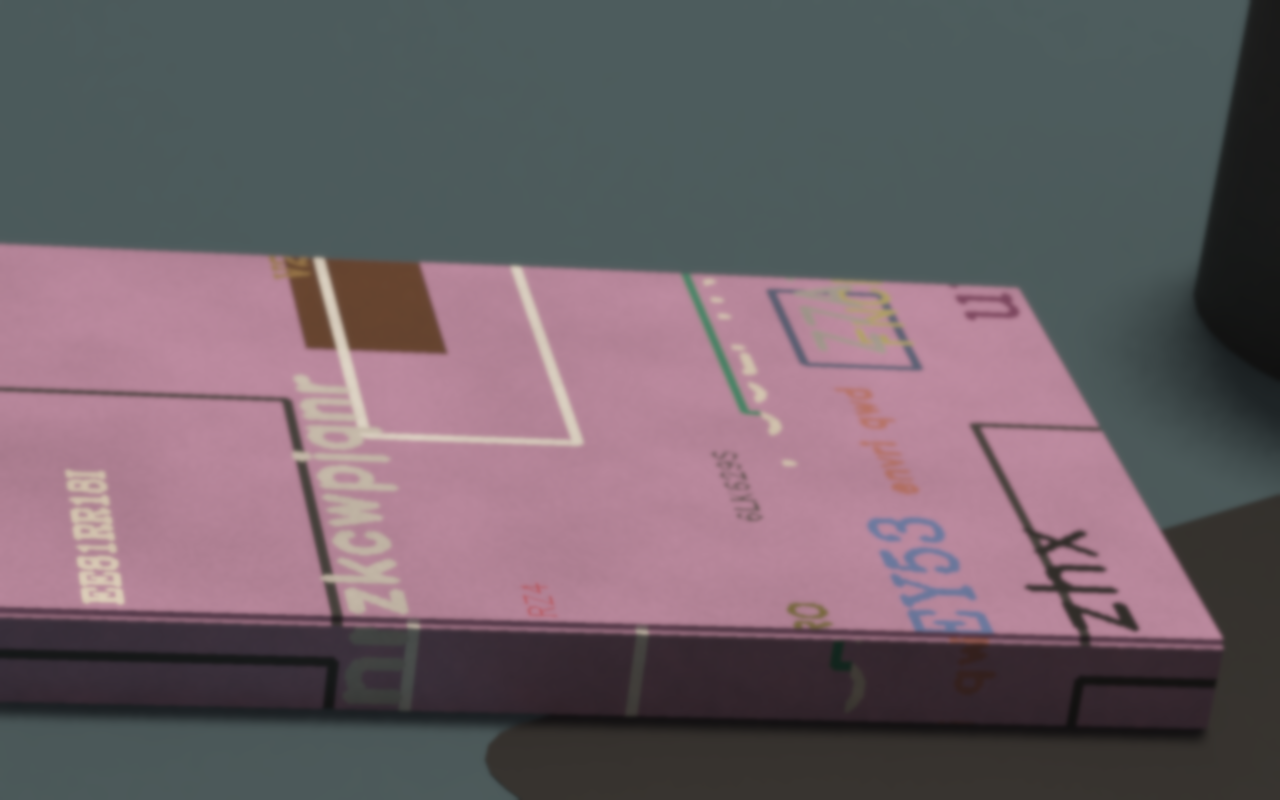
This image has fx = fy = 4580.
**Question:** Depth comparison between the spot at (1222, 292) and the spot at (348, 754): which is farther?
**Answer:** Between the spot at (1222, 292) and the spot at (348, 754), the more distant from the lens is the spot at (1222, 292).

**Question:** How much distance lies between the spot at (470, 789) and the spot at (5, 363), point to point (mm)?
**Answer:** The actual distance between the spot at (470, 789) and the spot at (5, 363) is close to 112 mm.

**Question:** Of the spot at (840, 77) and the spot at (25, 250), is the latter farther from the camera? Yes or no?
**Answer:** no

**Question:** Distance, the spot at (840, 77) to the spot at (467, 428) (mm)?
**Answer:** The real-world distance between the spot at (840, 77) and the spot at (467, 428) is approximately 209 mm.

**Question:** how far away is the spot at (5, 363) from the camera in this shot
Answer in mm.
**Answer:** Measured from the camera, the spot at (5, 363) is 670 mm away.

